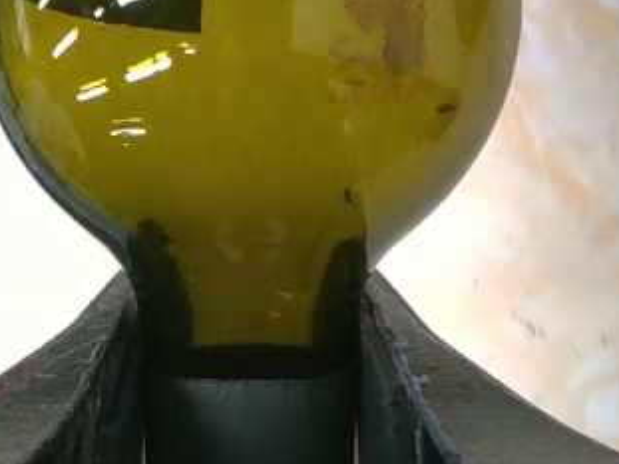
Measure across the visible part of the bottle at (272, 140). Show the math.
Physical size ≈ 5.7 cm
Opposite edges: (12, 140), (484, 140)
Apparent size = 484 - 12 = 472 px
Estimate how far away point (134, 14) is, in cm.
9.2
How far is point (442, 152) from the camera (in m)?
0.10
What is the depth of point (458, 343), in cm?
26.0
